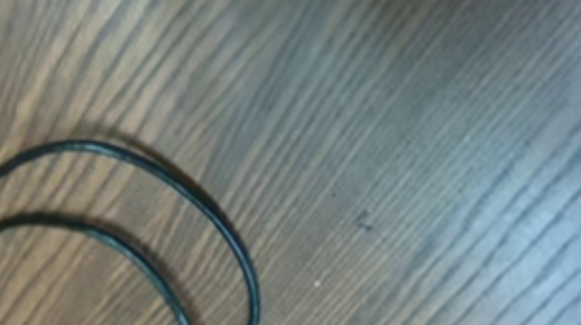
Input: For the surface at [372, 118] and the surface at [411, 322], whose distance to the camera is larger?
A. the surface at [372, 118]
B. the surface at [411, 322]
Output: B
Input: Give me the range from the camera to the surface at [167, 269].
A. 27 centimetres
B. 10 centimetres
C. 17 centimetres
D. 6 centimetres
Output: A
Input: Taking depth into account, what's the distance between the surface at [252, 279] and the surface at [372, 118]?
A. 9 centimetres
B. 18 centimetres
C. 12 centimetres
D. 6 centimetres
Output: A
